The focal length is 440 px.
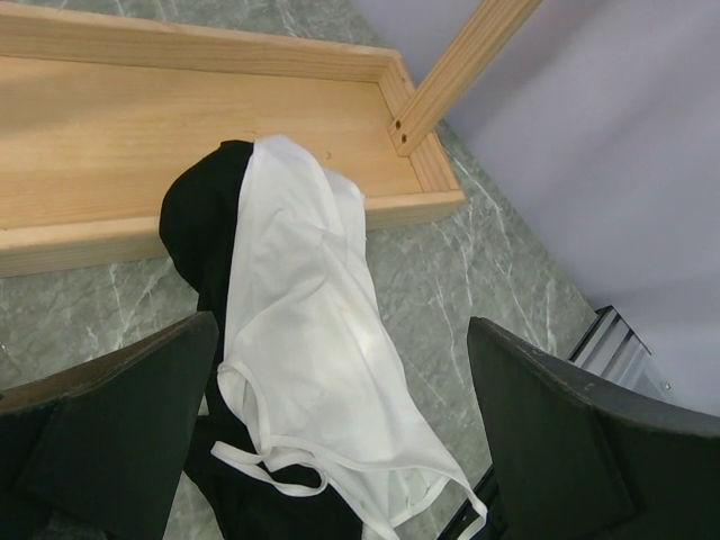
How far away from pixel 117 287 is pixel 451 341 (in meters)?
0.349

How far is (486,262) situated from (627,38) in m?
0.300

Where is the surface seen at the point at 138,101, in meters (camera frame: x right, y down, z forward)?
(-0.227, -0.177, 0.451)

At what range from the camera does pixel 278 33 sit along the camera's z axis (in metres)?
0.589

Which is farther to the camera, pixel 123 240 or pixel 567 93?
pixel 567 93

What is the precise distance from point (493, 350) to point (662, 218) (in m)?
0.560

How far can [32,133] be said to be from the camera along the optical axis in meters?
0.392

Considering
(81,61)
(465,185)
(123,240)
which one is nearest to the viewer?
(123,240)

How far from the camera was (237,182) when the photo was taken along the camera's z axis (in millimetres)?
370

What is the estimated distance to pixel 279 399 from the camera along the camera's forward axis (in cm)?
35.1

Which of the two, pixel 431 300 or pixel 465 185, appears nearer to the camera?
pixel 431 300

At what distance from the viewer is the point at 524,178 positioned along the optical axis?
652 mm

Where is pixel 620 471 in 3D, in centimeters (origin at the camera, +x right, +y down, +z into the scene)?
(3.8, 2.9, 6.2)

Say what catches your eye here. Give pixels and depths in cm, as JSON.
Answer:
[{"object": "black garment", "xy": [192, 219], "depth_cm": 36.3}]

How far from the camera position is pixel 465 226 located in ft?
1.955

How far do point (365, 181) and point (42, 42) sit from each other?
349 millimetres

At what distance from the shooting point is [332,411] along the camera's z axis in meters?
0.377

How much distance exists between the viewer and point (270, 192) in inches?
14.75
